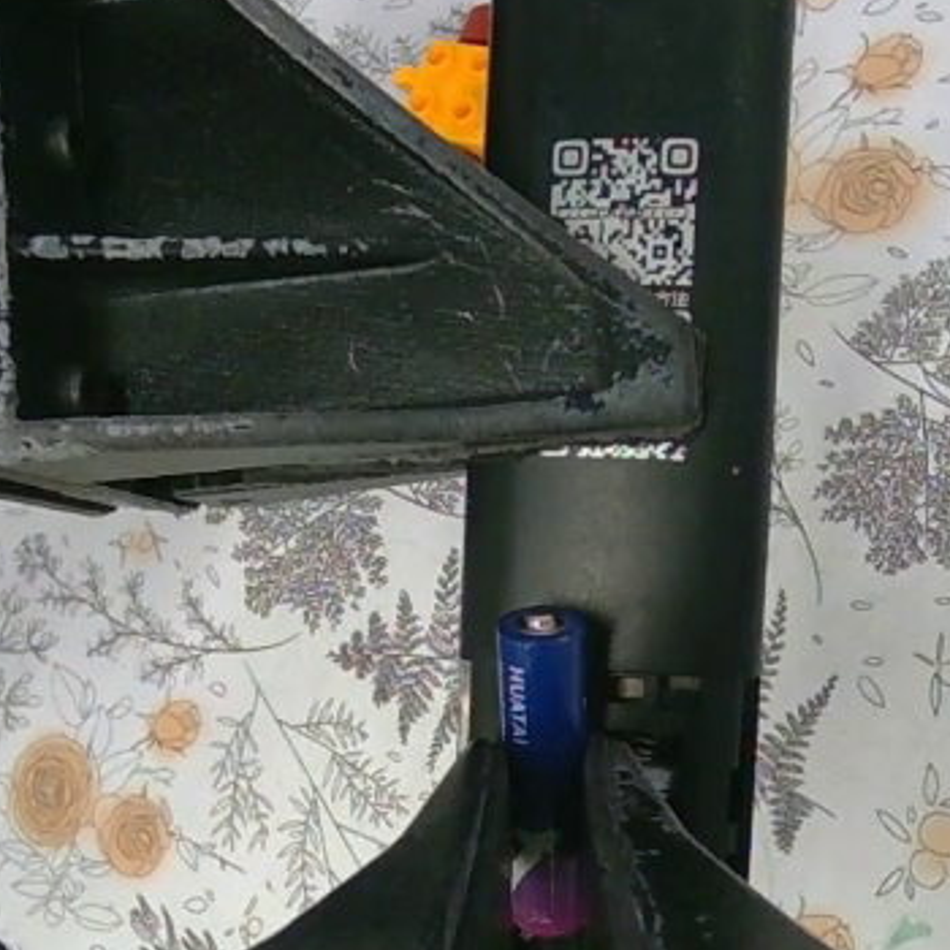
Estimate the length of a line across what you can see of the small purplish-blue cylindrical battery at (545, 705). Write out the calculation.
Actual size ≈ 2.7 cm
Edges: (541, 606), (550, 828)
Size in pixels = √((550 − 541)² + (828 − 606)²) = 222 px
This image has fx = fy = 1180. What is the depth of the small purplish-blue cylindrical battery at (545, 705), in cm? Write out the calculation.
Distance from the camera = focal length × actual size ÷ size in pixels = 1180 × 2.7 ÷ 222 = 14.4 cm
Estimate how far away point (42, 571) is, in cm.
42.7
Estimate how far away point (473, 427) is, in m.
0.140
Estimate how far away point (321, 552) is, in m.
0.384
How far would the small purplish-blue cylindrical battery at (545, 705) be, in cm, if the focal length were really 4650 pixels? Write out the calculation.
Distance from the camera = focal length × actual size ÷ size in pixels = 4650 × 2.7 ÷ 222 = 56.6 cm
